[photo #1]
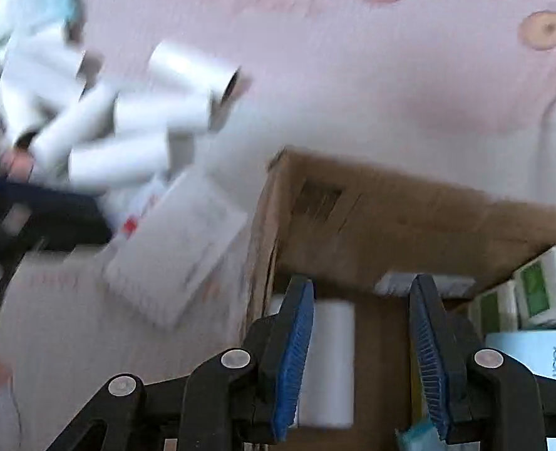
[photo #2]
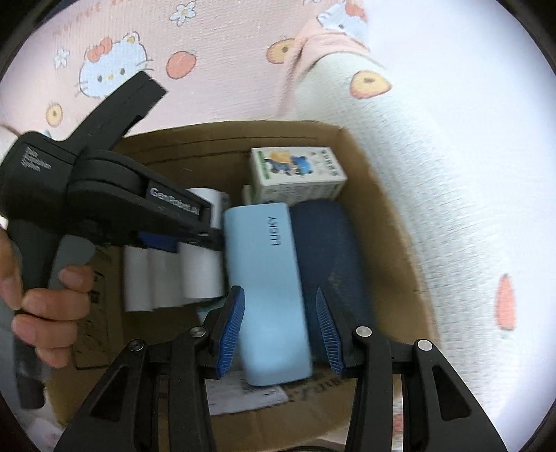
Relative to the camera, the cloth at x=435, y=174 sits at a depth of 0.166 m.
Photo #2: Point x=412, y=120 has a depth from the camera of 0.184 m.
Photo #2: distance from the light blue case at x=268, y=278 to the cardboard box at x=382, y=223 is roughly 0.116 m
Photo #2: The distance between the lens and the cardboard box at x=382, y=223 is 0.182 m.
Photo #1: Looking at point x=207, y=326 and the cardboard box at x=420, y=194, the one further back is point x=207, y=326.
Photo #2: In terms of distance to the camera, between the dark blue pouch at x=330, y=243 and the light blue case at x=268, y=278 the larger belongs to the dark blue pouch.
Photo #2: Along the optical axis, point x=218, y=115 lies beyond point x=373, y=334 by 0.300 m.
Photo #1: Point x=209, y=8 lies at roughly 0.414 m from the camera.
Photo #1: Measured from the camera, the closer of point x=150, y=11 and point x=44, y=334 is point x=44, y=334.
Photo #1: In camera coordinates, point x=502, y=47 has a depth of 0.398 m.
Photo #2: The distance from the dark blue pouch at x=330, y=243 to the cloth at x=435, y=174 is 0.131 m.
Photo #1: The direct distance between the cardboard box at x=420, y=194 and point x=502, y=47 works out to 0.360 m.
